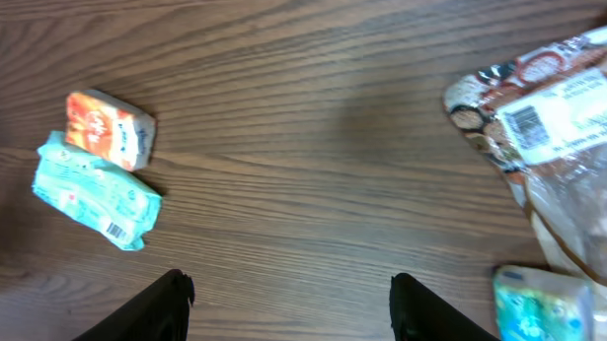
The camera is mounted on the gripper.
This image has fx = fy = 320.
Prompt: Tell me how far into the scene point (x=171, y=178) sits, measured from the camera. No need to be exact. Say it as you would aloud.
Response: Thirty centimetres

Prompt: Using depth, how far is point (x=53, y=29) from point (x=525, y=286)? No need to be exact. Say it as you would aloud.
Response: Forty-three centimetres

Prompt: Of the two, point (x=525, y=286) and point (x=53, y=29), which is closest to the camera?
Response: Point (x=525, y=286)

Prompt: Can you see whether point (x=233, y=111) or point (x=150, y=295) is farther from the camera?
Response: Point (x=233, y=111)

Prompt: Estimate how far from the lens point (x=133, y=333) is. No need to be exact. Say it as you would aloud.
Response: Six centimetres

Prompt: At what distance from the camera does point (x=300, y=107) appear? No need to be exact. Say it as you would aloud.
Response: Twenty-five centimetres

